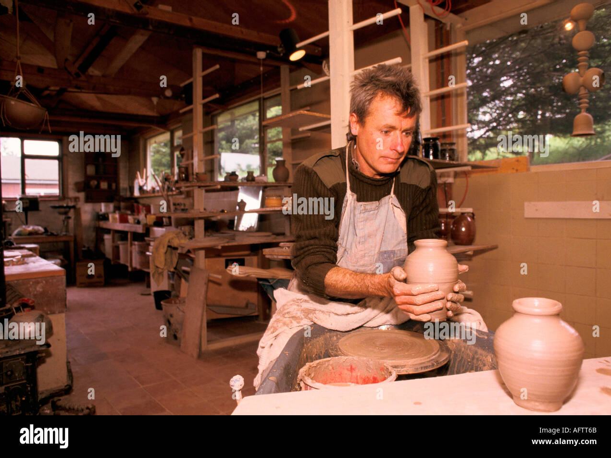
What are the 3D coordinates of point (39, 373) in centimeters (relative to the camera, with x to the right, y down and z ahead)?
(-191, 104, 297)

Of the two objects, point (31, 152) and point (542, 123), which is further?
point (31, 152)

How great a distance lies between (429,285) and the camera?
136cm

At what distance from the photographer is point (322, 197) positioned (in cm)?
201

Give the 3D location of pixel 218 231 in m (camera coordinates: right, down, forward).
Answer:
(-1.23, 0.04, 5.80)

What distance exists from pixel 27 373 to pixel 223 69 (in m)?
5.10

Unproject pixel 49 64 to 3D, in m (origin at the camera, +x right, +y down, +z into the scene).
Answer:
(-4.83, -3.10, 7.77)

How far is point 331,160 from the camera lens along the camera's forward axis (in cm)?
209

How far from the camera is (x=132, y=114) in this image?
845 cm

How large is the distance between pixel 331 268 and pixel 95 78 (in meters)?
5.97

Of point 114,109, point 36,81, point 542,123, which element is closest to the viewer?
point 542,123

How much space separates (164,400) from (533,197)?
10.3ft

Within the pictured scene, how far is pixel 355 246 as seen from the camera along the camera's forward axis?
204 cm

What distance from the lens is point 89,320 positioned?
517 cm

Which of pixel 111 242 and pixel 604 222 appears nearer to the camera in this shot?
pixel 604 222

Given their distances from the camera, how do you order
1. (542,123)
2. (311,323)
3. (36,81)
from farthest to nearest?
(36,81) → (542,123) → (311,323)

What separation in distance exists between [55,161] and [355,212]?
32.1ft

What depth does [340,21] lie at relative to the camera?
2610 millimetres

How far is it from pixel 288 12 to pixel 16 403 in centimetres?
423

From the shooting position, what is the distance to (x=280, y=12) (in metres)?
4.53

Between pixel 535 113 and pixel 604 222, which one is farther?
pixel 535 113

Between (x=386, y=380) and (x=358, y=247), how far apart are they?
871mm

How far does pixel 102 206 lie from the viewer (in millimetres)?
10002
